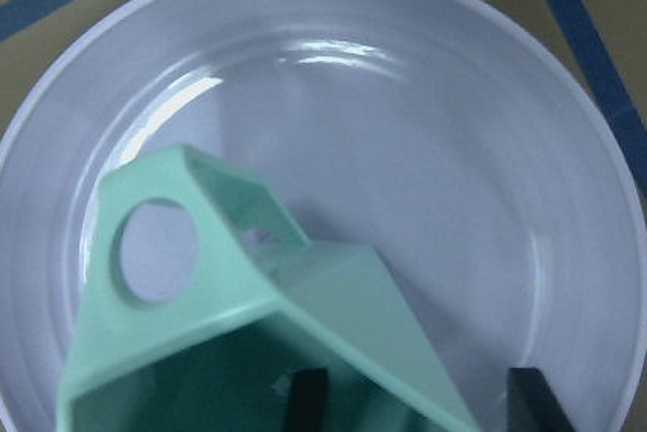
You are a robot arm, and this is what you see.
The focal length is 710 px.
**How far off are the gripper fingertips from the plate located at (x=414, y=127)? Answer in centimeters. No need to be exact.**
~9cm

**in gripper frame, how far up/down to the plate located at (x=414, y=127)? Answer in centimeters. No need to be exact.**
6cm up

